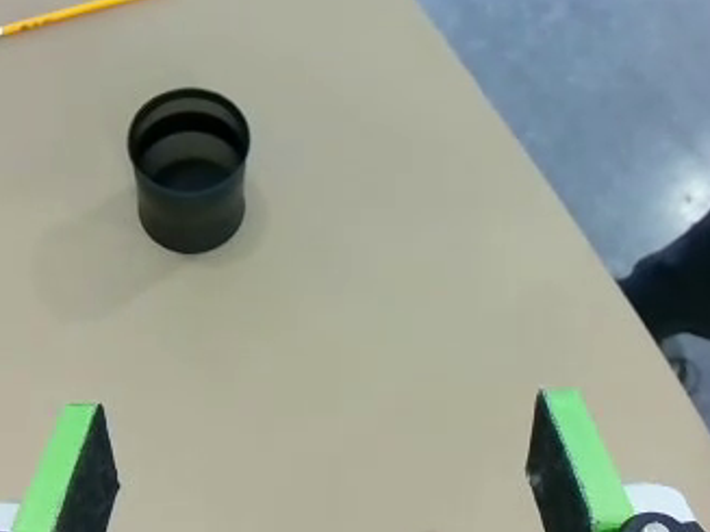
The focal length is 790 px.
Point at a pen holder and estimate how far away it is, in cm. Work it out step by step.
Location: (189, 140)
Edges: (188, 90), (188, 252)
Apparent size = 252 - 90 = 162 px
Real size ≈ 12.0 cm
Depth = focal length × real size / apparent size = 790 × 12.0 / 162 = 58.5 cm
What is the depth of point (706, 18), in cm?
212.3
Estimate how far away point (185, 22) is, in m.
0.687
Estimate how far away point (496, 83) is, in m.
1.900
